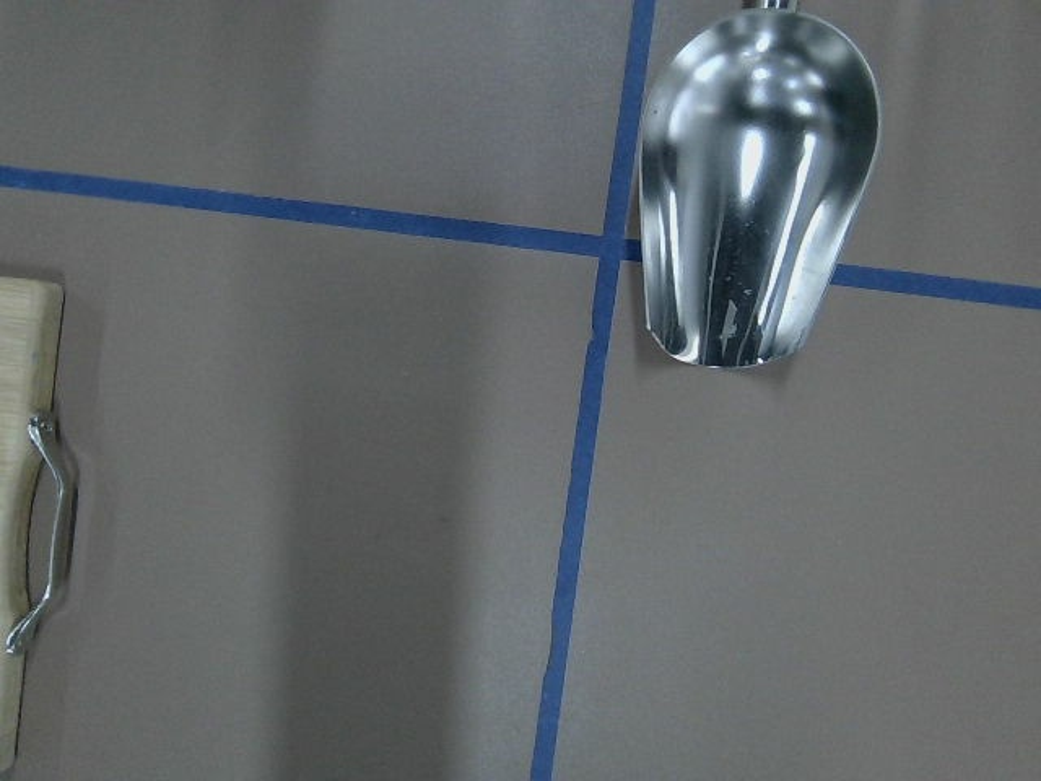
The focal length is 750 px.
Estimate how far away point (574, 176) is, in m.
0.355
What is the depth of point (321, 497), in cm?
36.5
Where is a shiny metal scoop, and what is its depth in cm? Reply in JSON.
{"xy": [760, 117], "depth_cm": 30.9}
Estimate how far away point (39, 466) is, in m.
0.366
